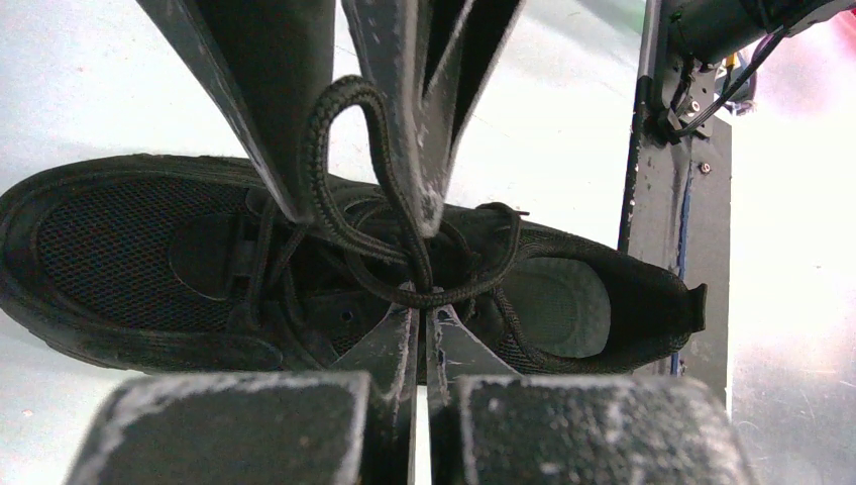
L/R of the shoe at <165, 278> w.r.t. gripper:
left
